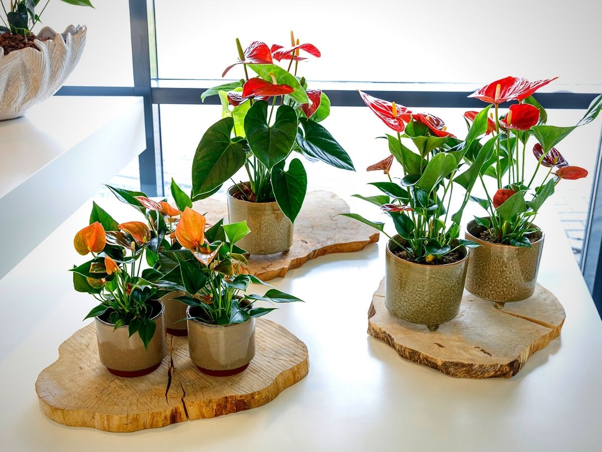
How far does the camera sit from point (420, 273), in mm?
1534 millimetres
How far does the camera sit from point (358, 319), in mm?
1682 millimetres
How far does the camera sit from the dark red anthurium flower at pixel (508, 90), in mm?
1507 millimetres
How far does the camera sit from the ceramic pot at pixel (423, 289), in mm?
1545 millimetres
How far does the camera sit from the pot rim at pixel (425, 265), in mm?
1528 millimetres
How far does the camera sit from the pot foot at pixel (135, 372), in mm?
1445 millimetres
